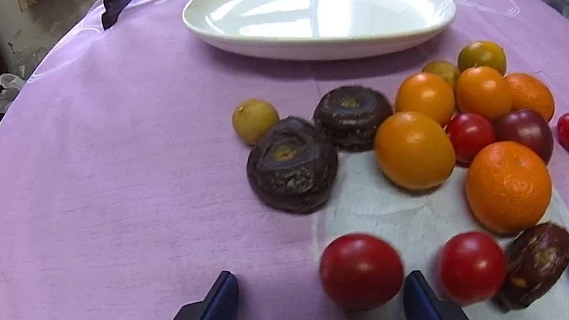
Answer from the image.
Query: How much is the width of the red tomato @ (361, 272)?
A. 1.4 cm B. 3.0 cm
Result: B
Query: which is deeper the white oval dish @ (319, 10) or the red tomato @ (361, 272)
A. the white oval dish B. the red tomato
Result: A
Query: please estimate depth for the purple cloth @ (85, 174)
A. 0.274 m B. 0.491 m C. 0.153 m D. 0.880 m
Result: C
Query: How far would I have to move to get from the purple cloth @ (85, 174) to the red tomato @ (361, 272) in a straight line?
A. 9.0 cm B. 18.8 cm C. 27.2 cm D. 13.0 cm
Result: B
